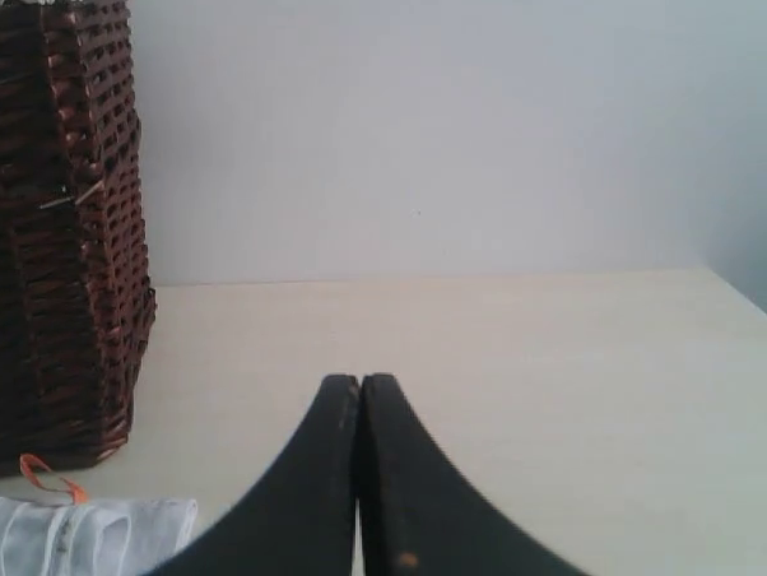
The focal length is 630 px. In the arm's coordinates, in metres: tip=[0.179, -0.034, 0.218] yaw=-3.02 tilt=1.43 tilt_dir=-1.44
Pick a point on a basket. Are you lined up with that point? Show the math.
Basket: at (55, 302)
Where the gripper would land, going straight down: below the picture
Gap right in the picture: about -0.195 m
Gap up in the picture: about 0.251 m
Picture right, in the arm's axes = (cos(yaw), sin(yaw)) = (cos(-3.02), sin(-3.02)) = (-0.993, -0.121)
Picture up, in the arm's axes = (-sin(yaw), cos(yaw)) = (0.121, -0.993)
Move = gap right * picture right + gap up * picture up = -0.195 * (-0.993, -0.121) + 0.251 * (0.121, -0.993) = (0.224, -0.226) m
New position = tip + move = (0.179, -0.034) + (0.224, -0.226) = (0.403, -0.260) m
Length of the move = sqrt(0.224^2 + (-0.226)^2) = 0.318 m
Lined up (within 0.02 m)? 0.318 >= 0.02, so no
